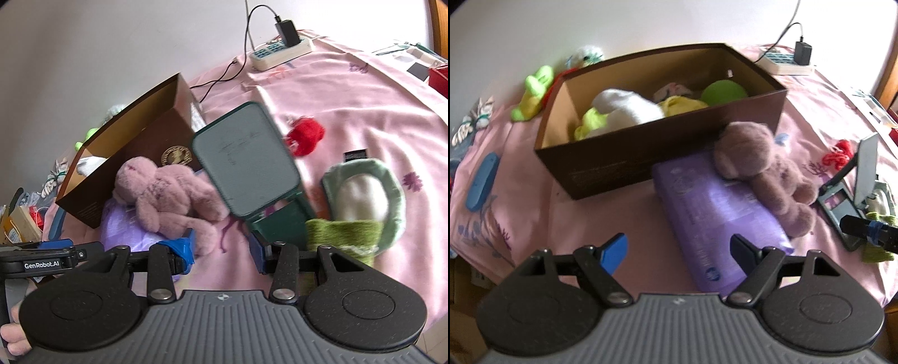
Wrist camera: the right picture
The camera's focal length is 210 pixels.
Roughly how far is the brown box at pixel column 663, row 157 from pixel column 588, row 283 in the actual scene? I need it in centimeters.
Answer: 18 centimeters.
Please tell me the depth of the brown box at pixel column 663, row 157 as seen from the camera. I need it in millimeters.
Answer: 236 millimeters.
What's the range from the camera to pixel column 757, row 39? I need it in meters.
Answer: 0.57 meters.
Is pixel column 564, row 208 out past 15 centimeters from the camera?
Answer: Yes.
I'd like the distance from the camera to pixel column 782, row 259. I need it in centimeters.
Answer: 8 centimeters.
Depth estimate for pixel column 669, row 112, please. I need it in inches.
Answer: 11 inches.
